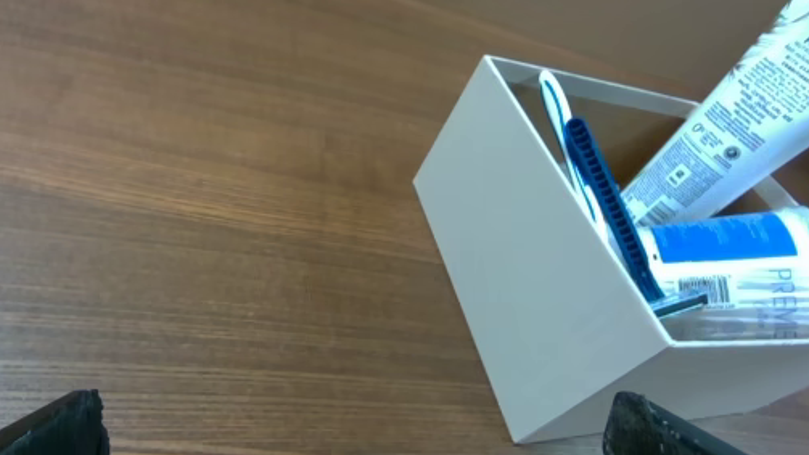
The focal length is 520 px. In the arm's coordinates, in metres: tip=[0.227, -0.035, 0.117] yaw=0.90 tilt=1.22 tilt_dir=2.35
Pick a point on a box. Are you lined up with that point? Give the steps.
Box: at (534, 296)
Spot straight below the gripper: below the image
Offset right in the image ≈ 0.113 m
Offset up in the image ≈ 0.106 m
Image right, in the arm's axes = (cos(yaw), sin(yaw)) = (cos(0.90), sin(0.90)) = (0.622, 0.783)
Image up, in the arm's axes = (-sin(yaw), cos(yaw)) = (-0.783, 0.622)
Move = offset right × image right + offset up × image up = 0.113 × (0.622, 0.783) + 0.106 × (-0.783, 0.622) = (-0.013, 0.154) m
Goal = tip + move = (0.227, -0.035) + (-0.013, 0.154) = (0.214, 0.119) m
Length of the move = √((-0.013)² + 0.154²) = 0.155 m
Lined up (within 0.02 m)? 0.155 ≥ 0.02, so no
